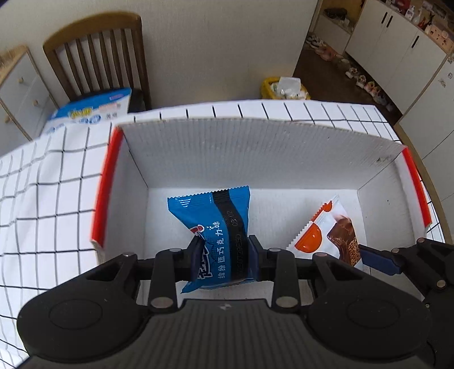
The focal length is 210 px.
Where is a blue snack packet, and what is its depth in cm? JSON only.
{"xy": [216, 226], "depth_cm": 13.5}
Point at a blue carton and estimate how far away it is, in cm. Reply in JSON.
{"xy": [94, 110], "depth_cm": 65.5}
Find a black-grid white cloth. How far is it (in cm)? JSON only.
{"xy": [42, 198], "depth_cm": 20.8}
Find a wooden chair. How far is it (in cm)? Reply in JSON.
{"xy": [99, 57], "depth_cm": 62.8}
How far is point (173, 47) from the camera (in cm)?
74.1
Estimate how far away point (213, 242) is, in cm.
13.3
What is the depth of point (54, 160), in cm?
22.5
